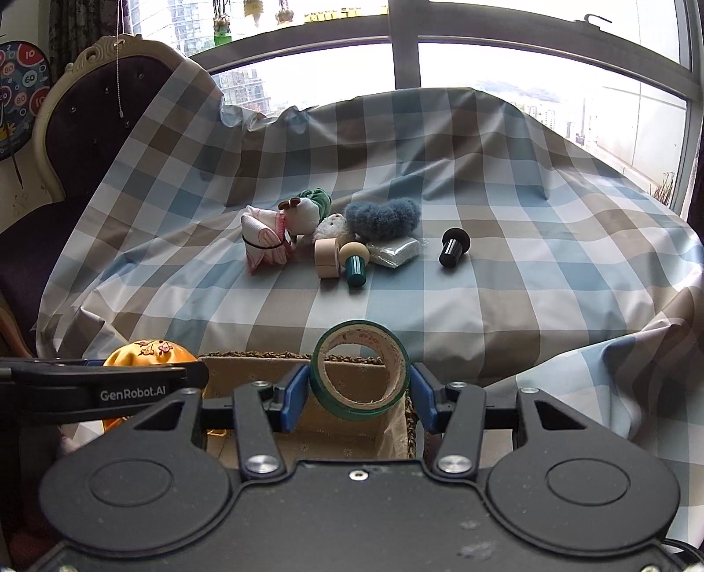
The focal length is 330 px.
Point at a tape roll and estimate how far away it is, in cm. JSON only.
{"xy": [360, 332], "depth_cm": 14.9}
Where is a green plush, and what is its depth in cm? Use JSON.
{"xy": [316, 195], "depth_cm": 45.6}
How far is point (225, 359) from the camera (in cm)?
31.5
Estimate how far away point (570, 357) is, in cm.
23.0
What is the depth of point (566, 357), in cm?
23.2
